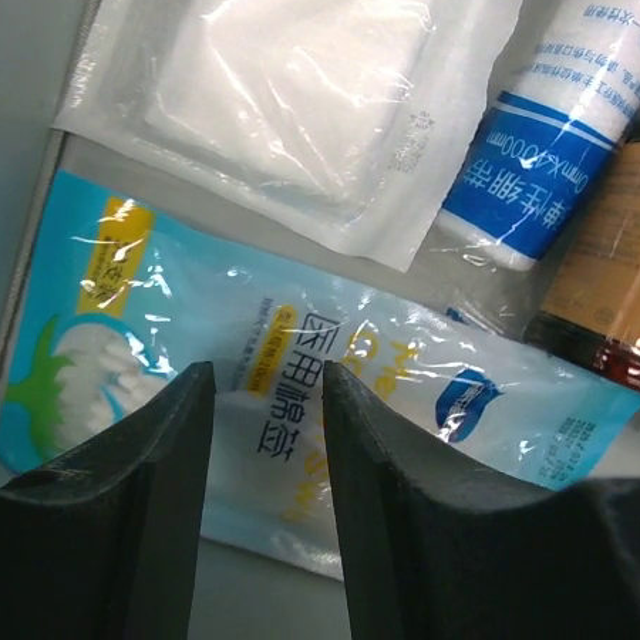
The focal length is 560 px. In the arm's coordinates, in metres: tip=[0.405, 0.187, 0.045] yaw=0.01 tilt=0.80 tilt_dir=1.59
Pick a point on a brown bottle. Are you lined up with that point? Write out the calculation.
Brown bottle: at (626, 312)
Where the gripper would land if it went straight down: (264, 374)
Gap right in the image: about 0.085 m
Gap up in the image: about 0.018 m
Image right, in the arm's axes = (cos(yaw), sin(yaw)) = (cos(0.01), sin(0.01)) = (1.000, 0.010)
Image up, in the arm's axes = (-sin(yaw), cos(yaw)) = (-0.010, 1.000)
Move = gap right * image right + gap up * image up = 0.085 * (1.000, 0.010) + 0.018 * (-0.010, 1.000) = (0.085, 0.019) m
New position = tip + move = (0.405, 0.187) + (0.085, 0.019) = (0.490, 0.206) m
Distance to move = sqrt(0.085^2 + 0.019^2) = 0.087 m
Lined up (within 0.02 m)? 0.087 >= 0.02, so no
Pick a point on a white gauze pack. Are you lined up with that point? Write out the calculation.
White gauze pack: at (310, 88)
Where the gripper would land if it went straight down: (264, 374)
Gap right in the image: about 0.012 m
Gap up in the image: about 0.074 m
Image right, in the arm's axes = (cos(yaw), sin(yaw)) = (cos(0.01), sin(0.01)) = (1.000, 0.010)
Image up, in the arm's axes = (-sin(yaw), cos(yaw)) = (-0.010, 1.000)
Move = gap right * image right + gap up * image up = 0.012 * (1.000, 0.010) + 0.074 * (-0.010, 1.000) = (0.011, 0.074) m
New position = tip + move = (0.405, 0.187) + (0.011, 0.074) = (0.416, 0.261) m
Distance to move = sqrt(0.011^2 + 0.074^2) = 0.075 m
Lined up (within 0.02 m)? 0.075 >= 0.02, so no
